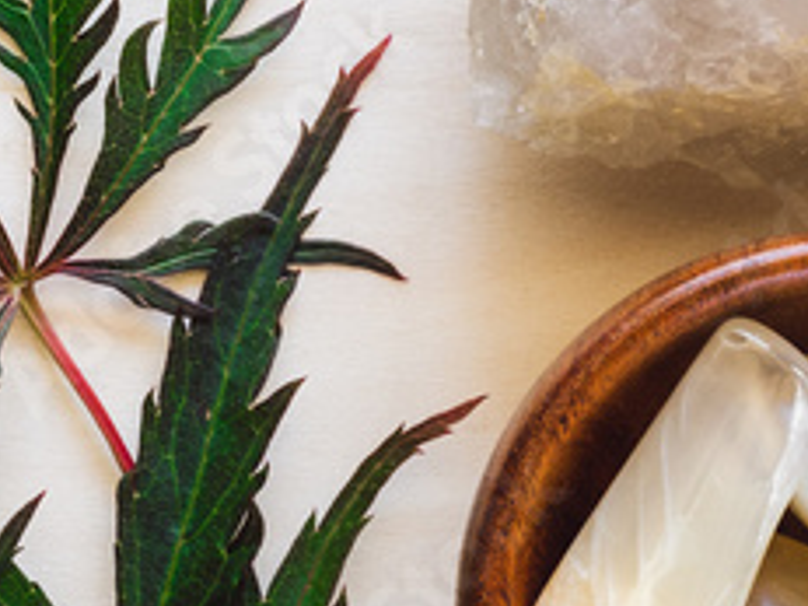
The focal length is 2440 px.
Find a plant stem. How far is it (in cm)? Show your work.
Location: (75, 376)
Edges: (22, 288), (131, 467)
Apparent size = √((131 − 22)² + (467 − 288)²) = 210 px
Actual size ≈ 1.4 cm
Depth = focal length × actual size / apparent size = 2440 × 1.4 / 210 = 16.3 cm
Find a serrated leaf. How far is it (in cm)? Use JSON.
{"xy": [204, 485], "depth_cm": 16.0}
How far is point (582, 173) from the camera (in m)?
0.17
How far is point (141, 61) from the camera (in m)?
0.17
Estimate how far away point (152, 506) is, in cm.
16.1
